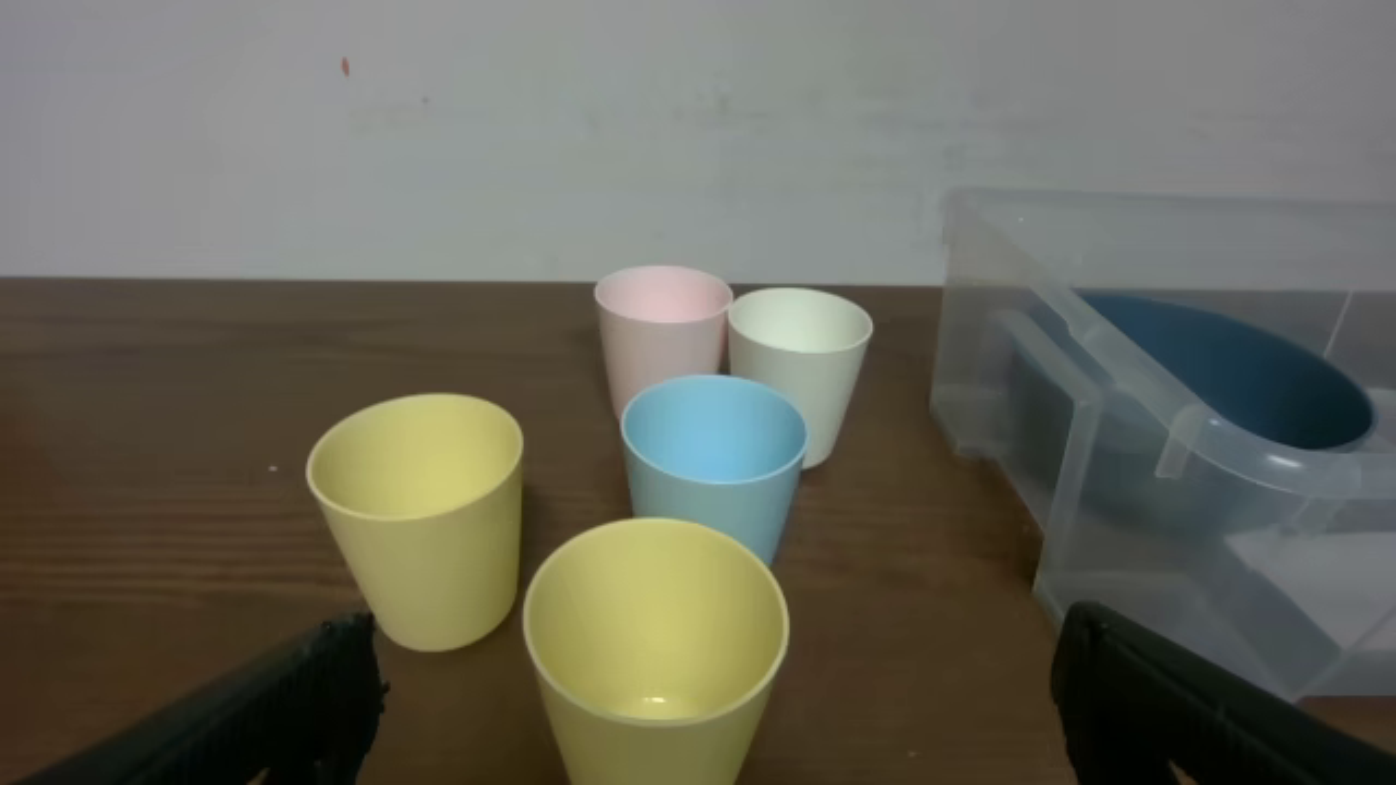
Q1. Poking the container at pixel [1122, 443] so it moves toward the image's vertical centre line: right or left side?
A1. Right

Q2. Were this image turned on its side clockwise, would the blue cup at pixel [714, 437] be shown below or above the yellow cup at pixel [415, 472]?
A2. Below

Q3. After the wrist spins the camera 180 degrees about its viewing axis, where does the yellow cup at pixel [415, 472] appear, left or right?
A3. Right

